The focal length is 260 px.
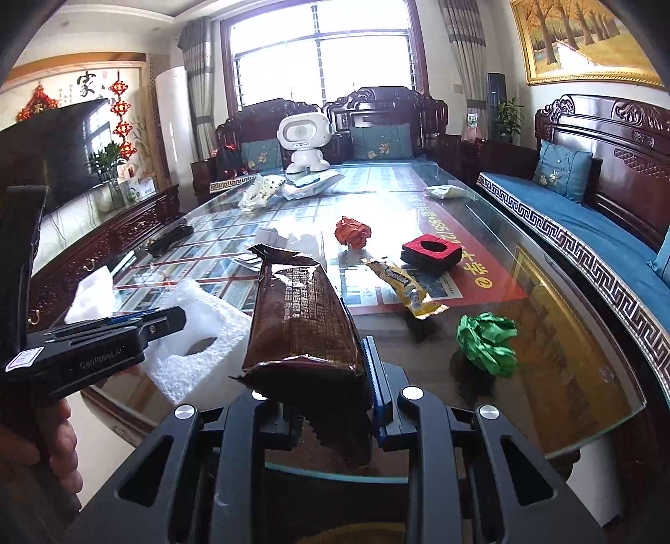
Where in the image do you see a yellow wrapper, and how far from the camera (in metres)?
[404, 287], 0.265 metres

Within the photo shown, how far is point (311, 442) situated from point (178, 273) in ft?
1.241

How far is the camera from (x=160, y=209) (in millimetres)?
1634

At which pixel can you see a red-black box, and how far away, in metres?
[431,251], 0.320 metres

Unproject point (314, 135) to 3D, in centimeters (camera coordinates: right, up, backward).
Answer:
(-8.7, 67.0, -105.1)

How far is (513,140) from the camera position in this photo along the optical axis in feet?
4.884

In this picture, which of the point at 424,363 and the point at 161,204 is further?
the point at 161,204

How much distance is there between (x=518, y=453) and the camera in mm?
45

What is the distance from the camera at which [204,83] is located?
181.5 cm

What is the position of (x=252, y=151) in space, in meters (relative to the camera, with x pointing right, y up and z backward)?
(-0.753, 1.205, -2.098)

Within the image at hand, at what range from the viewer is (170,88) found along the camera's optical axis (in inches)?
64.00

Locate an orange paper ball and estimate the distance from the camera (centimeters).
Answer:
(354, 232), 38.1 centimeters

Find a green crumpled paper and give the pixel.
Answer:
(488, 343)

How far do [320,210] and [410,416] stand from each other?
22.56 inches

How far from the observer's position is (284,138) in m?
1.082

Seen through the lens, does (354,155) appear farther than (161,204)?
Yes

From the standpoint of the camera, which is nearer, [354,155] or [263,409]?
[263,409]

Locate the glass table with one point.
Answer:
(565, 377)

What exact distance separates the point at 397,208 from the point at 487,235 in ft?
0.733

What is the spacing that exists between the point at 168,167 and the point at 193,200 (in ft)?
1.966

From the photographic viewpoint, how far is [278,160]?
2075 mm

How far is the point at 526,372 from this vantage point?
0.175m

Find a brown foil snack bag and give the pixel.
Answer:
[302,322]
